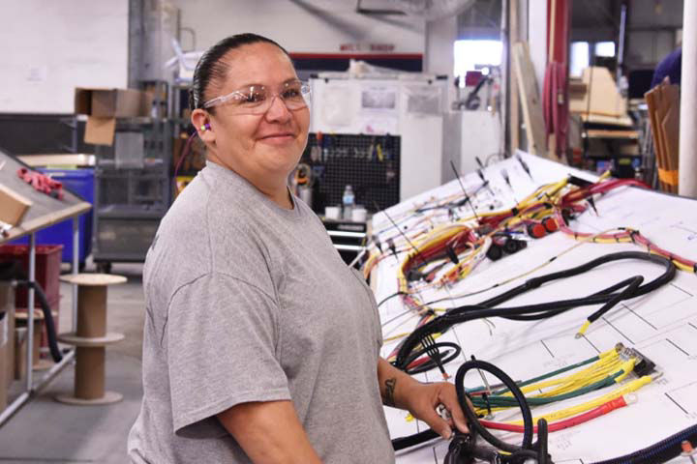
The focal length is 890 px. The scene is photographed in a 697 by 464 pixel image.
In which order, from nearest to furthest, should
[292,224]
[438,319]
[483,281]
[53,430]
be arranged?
[292,224]
[438,319]
[483,281]
[53,430]

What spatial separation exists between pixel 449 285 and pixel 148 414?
1.65 meters

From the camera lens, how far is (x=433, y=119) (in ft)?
19.3

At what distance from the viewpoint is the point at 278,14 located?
501 inches

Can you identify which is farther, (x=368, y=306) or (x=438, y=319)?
(x=438, y=319)

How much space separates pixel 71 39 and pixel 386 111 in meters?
6.89

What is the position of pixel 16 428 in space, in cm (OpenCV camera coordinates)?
(-153, 91, 409)

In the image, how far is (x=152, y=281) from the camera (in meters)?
1.19

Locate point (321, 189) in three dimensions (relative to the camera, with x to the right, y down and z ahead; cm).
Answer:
(-18, -28, 589)

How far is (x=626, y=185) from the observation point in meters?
2.71

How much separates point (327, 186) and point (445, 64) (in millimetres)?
7221

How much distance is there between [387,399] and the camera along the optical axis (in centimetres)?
163

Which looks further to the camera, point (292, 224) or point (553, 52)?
point (553, 52)

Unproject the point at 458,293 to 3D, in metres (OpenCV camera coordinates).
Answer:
(0.33, 0.18, 2.63)

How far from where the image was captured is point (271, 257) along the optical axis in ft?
3.97

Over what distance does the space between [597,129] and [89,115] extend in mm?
3425

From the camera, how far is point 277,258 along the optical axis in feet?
3.99

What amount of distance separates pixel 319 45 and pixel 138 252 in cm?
575

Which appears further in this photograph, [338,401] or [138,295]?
[138,295]

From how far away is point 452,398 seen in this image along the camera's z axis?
151 cm

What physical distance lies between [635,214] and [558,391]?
1009 mm

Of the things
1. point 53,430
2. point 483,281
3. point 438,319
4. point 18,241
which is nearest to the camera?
point 438,319

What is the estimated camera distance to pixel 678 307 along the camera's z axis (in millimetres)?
1589
